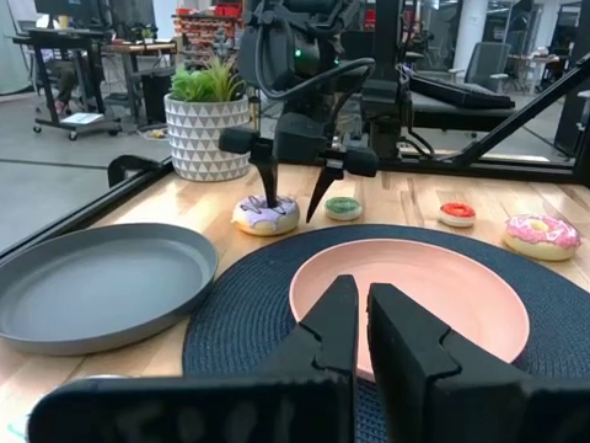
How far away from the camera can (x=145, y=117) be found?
445.3cm

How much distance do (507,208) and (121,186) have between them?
0.611 m

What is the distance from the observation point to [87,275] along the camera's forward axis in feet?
1.407

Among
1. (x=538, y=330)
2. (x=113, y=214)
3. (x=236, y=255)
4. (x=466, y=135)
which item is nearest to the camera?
(x=538, y=330)

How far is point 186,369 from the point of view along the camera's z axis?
310 mm

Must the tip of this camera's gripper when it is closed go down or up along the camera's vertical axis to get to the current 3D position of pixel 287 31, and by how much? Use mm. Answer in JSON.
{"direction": "up", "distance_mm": 210}

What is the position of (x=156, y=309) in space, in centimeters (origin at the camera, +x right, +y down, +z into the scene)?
(-12.7, 8.1, 37.9)

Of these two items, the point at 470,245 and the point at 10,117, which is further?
the point at 10,117

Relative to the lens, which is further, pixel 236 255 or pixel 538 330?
pixel 236 255

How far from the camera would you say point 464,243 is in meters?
0.491

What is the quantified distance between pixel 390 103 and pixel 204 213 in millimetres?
364

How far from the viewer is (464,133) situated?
1.108 m

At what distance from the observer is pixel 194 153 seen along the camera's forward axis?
710mm

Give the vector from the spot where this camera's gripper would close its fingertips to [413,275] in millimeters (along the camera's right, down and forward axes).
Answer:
(102, 35, 291)

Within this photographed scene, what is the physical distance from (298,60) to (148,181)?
0.392 meters

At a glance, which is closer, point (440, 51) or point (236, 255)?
point (236, 255)

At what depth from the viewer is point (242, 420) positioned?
35mm

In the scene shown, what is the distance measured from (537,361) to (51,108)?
4634mm

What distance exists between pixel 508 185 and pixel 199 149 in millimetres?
556

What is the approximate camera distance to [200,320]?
36.4 centimetres

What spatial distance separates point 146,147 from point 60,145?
0.758 metres

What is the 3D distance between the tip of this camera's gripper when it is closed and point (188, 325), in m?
0.283

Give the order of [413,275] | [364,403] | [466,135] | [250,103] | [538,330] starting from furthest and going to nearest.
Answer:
[466,135]
[250,103]
[413,275]
[538,330]
[364,403]

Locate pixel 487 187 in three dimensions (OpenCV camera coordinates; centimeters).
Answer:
(34.4, -6.0, 68.2)

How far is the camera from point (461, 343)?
66 millimetres

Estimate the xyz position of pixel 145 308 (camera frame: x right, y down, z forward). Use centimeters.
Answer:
(-13.7, 8.0, 38.0)

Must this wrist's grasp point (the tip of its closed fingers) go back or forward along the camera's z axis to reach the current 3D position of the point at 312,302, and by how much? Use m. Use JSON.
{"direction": "forward", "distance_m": 0.242}
